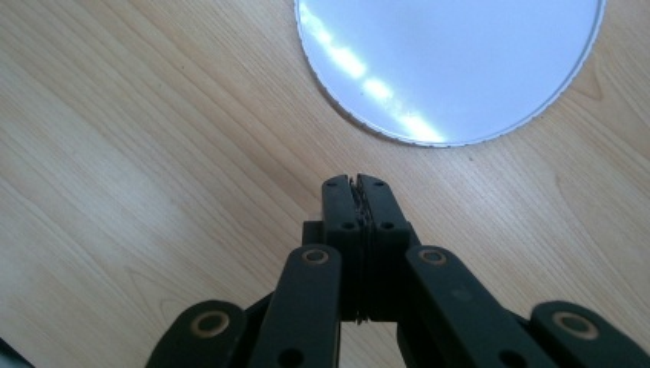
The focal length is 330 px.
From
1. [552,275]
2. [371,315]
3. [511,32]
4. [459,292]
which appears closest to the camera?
[459,292]

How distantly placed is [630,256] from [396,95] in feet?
0.580

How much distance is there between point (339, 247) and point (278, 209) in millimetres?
134

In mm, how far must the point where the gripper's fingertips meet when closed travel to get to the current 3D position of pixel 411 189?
103

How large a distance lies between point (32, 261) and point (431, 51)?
11.30 inches

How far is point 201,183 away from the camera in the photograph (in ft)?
0.689

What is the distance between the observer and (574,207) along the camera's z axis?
203 mm

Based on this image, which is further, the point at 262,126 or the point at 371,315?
the point at 262,126

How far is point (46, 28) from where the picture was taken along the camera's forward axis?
0.671 feet

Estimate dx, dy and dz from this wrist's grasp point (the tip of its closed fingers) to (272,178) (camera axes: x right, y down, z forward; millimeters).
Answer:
(-41, -10, 96)

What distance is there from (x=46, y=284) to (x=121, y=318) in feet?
0.181

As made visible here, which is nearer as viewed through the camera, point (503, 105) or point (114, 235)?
point (503, 105)

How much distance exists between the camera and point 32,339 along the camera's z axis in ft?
0.742

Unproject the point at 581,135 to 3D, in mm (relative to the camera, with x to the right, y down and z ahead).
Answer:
(155, -29, 199)

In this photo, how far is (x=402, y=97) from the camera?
19.0 centimetres

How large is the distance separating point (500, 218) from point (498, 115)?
0.207 feet

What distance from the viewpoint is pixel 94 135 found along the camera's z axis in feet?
0.689

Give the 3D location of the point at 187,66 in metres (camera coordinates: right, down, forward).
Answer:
(-0.084, -0.072, 0.203)

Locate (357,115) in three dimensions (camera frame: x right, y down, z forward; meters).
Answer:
(0.019, -0.039, 0.190)

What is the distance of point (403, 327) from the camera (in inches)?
2.96

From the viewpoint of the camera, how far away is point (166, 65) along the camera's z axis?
20.3 centimetres

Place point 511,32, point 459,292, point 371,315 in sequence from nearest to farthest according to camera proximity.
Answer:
point 459,292 → point 371,315 → point 511,32

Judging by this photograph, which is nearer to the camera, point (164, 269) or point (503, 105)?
point (503, 105)

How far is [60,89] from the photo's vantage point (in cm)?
20.8

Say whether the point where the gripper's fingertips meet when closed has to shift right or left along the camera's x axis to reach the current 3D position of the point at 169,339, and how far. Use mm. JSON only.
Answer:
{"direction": "left", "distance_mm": 33}

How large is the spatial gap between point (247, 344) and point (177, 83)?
19.0 centimetres

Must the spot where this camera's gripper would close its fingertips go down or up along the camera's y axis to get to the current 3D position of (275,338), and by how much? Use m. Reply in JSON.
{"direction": "down", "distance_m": 0.017}
